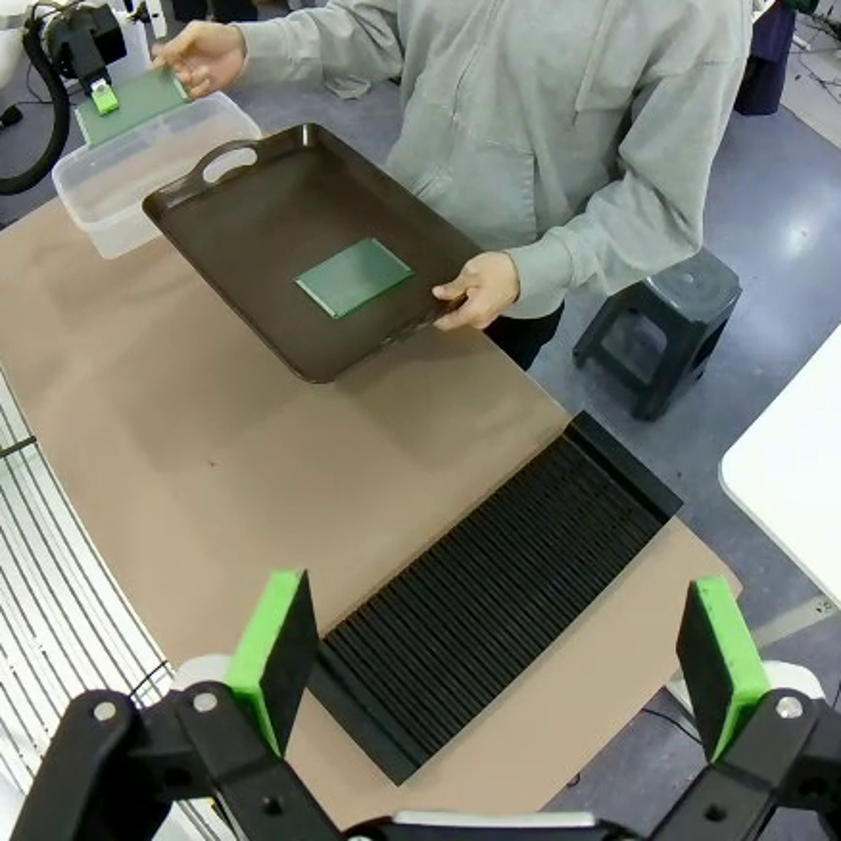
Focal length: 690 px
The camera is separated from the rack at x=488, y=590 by 0.776 meters.
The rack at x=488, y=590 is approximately 0.179 meters in width.
